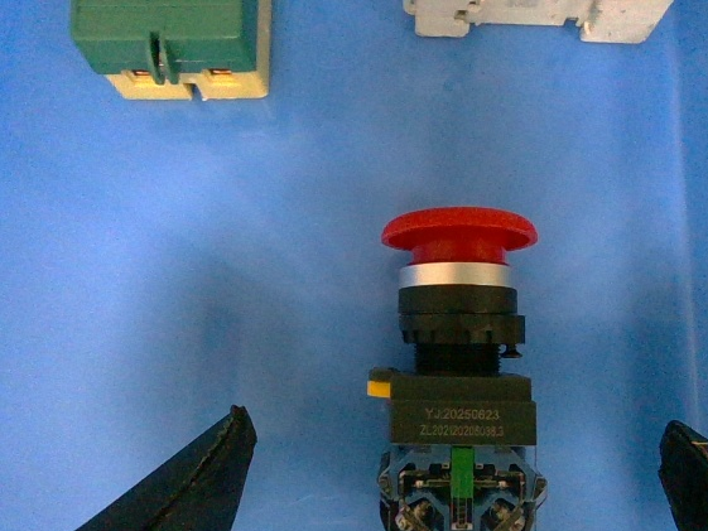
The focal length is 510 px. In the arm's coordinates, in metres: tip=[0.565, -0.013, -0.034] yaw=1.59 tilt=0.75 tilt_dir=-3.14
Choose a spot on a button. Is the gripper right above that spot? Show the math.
Button: at (461, 380)
Where the gripper would land: (445, 416)
Offset right in the image ≈ 0.003 m
Offset up in the image ≈ 0.008 m
Image right, in the arm's axes = (cos(yaw), sin(yaw)) = (cos(1.59), sin(1.59)) = (-0.019, 1.000)
Image up, in the arm's axes = (-sin(yaw), cos(yaw)) = (-1.000, -0.019)
Move = offset right × image right + offset up × image up = 0.003 × (-0.019, 1.000) + 0.008 × (-1.000, -0.019) = (-0.008, 0.003) m
Target = tip + move = (0.565, -0.013) + (-0.008, 0.003) = (0.557, -0.010) m
Distance to move = √((-0.008)² + 0.003²) = 0.009 m
Lined up (within 0.02 m)? 0.009 < 0.02, so yes
